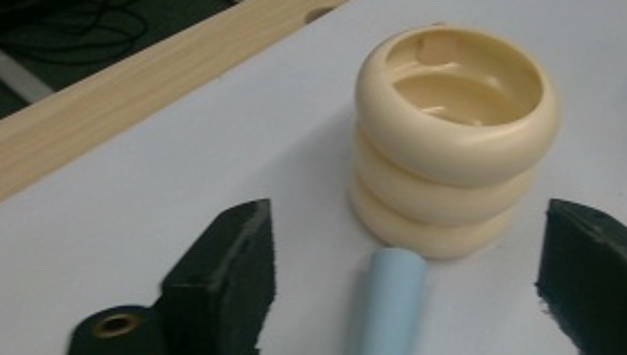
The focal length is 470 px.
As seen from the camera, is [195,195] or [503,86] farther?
[195,195]

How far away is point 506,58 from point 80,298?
26.1 cm

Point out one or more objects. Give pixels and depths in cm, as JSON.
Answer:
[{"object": "cup", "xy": [454, 140], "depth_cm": 19.8}]

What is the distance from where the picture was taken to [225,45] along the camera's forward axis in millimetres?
440

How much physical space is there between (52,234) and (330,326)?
0.169 metres

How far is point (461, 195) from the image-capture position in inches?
8.65

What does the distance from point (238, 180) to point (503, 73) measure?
174mm

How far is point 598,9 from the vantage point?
1.487ft

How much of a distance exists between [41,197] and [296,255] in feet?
0.522

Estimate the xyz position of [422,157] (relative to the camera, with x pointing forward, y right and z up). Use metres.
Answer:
(0.206, 0.049, 0.009)

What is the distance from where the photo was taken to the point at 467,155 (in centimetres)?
19.9

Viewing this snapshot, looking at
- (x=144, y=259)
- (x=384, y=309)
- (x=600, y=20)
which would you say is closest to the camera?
(x=384, y=309)

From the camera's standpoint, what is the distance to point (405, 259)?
0.234 m

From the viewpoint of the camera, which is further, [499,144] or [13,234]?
[13,234]

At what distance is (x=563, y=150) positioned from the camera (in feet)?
1.071

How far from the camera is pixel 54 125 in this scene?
0.372 meters

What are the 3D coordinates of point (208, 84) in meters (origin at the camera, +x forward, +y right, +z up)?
(0.370, -0.078, 0.070)

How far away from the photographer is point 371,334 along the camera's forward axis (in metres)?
0.217
